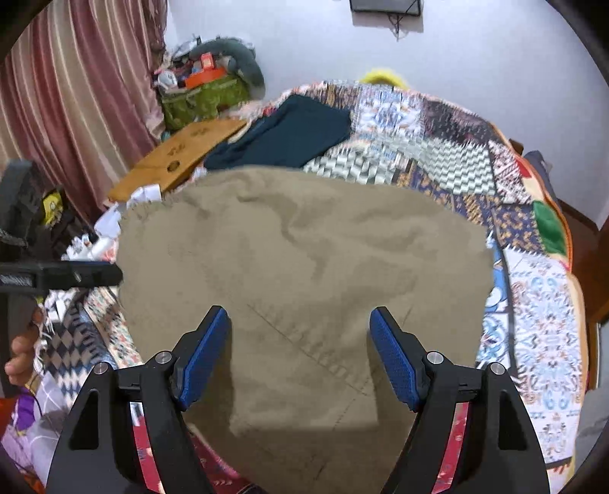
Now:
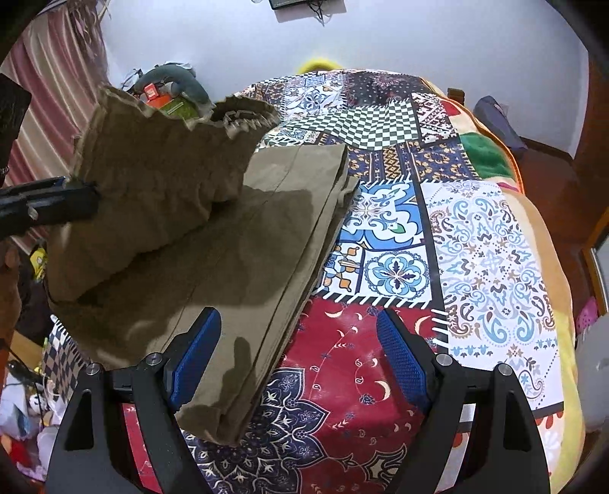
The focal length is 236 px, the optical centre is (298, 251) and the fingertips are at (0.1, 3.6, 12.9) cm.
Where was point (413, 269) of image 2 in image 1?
[496, 335]
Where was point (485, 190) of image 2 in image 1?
[555, 271]
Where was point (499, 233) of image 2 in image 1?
[560, 315]
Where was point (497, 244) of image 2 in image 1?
[558, 325]
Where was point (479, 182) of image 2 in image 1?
[548, 259]
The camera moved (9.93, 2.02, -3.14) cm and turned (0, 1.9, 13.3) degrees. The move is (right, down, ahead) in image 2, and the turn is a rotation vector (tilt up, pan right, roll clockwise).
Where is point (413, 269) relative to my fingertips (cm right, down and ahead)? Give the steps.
Same point in image 1: (496, 335)
Lens distortion: too large to triangulate
Estimated depth ≈ 19.8 cm
Right of the camera ≈ 10.6 cm
Down from the camera ≈ 1.7 cm
Offset = (right, down, depth) - fingertips = (10.6, 1.7, 19.8) - (0.1, 3.6, 12.9) = (10.5, -1.9, 6.9) cm
Between the fingers? no
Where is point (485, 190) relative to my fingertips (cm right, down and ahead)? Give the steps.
Same point in image 1: (555, 271)
Lens distortion: too large to triangulate
Estimated depth ≈ 19.6 cm
Right of the camera ≈ 21.2 cm
Down from the camera ≈ -7.0 cm
Offset = (right, down, depth) - fingertips = (21.2, -7.0, 19.6) - (0.1, 3.6, 12.9) = (21.1, -10.6, 6.7) cm
Between the fingers? no
